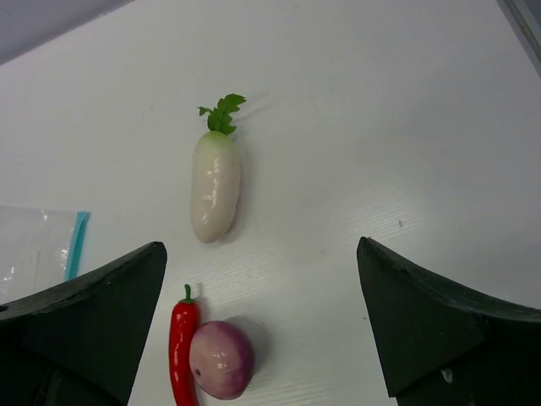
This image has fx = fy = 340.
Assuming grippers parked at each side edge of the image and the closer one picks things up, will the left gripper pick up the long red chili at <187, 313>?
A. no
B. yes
B
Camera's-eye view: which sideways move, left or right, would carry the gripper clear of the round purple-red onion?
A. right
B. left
A
